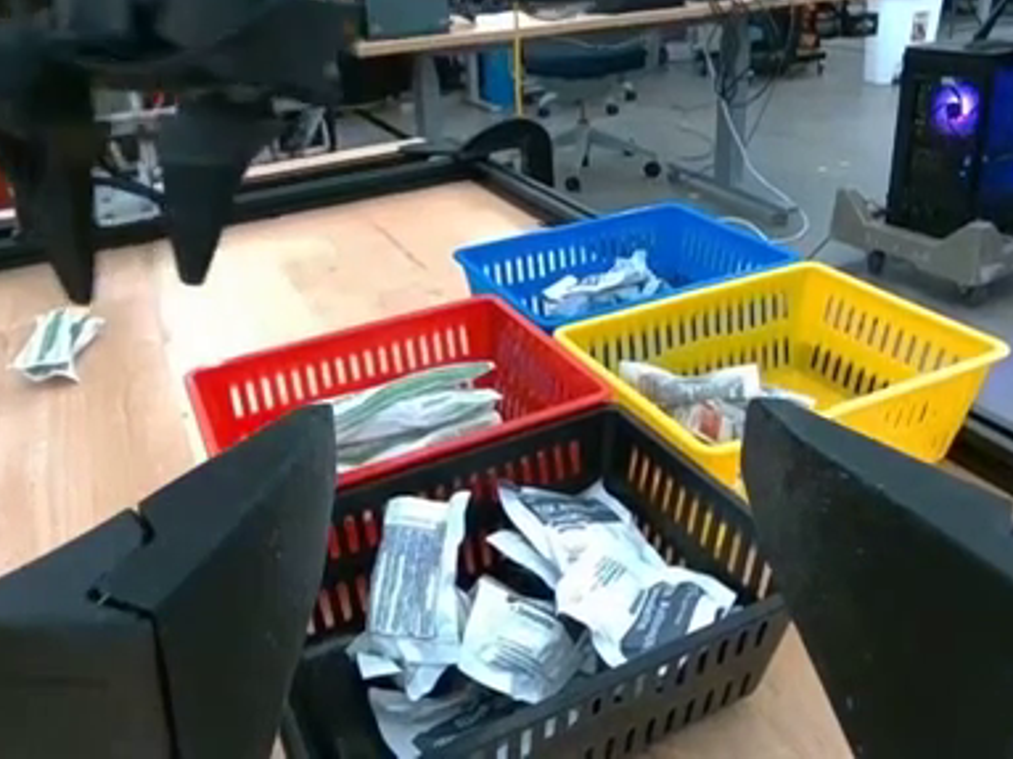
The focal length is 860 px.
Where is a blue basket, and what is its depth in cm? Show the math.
Position in the image: (699, 252)
Endpoints: (488, 293), (746, 234)
Size in pixels = √((746 - 488)² + (293 - 234)²) = 265 px
Actual size ≈ 14.7 cm
Distance from the camera = focal length × actual size / size in pixels = 860 × 14.7 / 265 = 47.7 cm
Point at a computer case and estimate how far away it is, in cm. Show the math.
Position in the image: (998, 112)
Endpoints: (999, 43), (999, 228)
Size in pixels = 228 - 43 = 185 px
Actual size ≈ 49.3 cm
Distance from the camera = focal length × actual size / size in pixels = 860 × 49.3 / 185 = 229.2 cm
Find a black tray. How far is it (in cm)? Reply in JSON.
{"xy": [622, 707], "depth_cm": 23.7}
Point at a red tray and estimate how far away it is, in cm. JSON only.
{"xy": [247, 390], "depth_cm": 38.4}
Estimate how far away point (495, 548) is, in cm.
29.8
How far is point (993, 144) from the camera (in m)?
2.186
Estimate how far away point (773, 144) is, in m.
3.554
